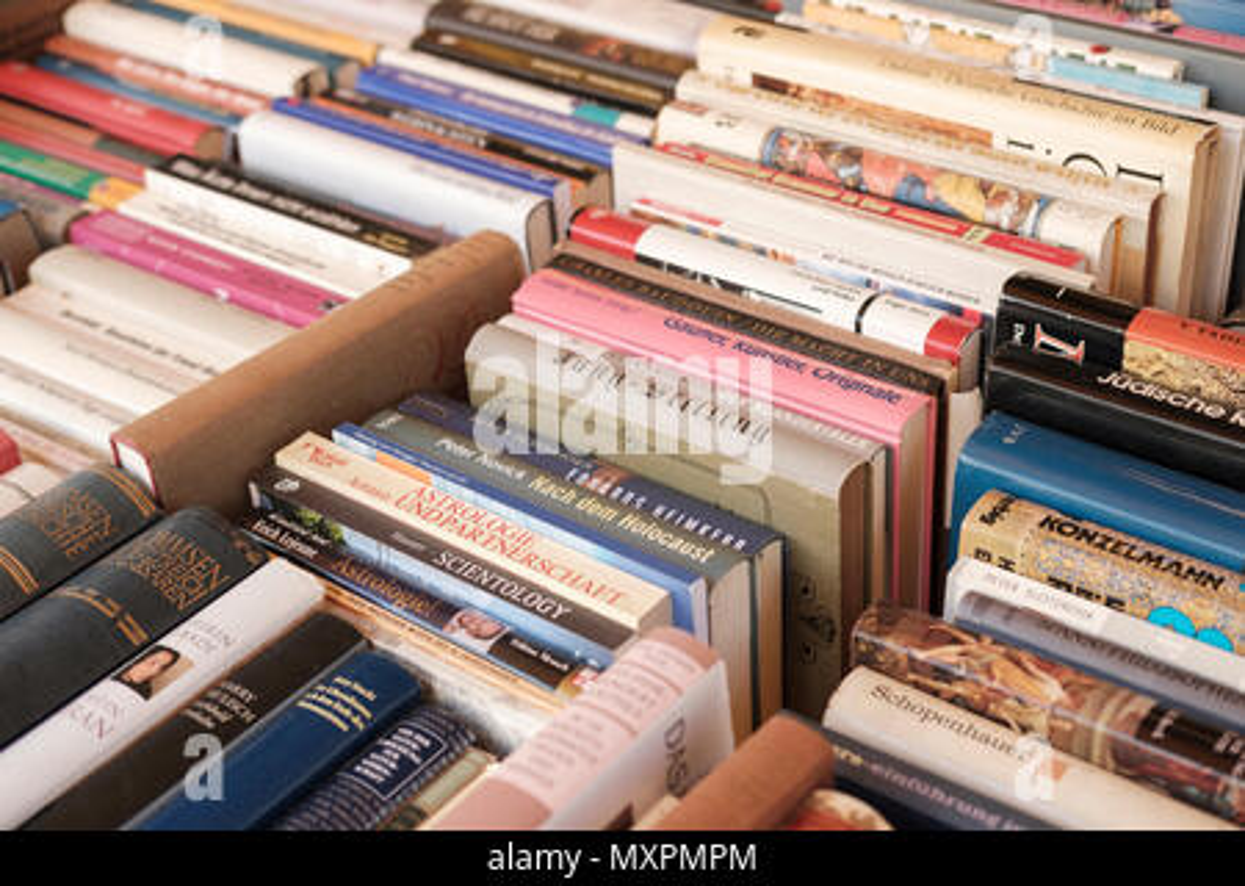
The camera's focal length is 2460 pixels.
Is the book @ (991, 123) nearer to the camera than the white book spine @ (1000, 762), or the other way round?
the white book spine
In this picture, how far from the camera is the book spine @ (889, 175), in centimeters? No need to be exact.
approximately 111 centimeters
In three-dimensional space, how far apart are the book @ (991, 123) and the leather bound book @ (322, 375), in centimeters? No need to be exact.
approximately 32 centimeters
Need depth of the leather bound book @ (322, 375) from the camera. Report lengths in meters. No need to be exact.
approximately 1.07 meters
